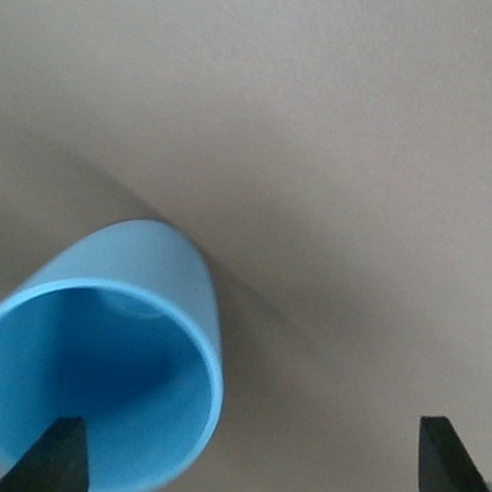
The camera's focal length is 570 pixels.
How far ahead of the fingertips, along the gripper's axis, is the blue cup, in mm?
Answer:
95 millimetres more.
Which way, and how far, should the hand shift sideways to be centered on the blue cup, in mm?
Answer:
Roughly 75 millimetres left for the blue cup.
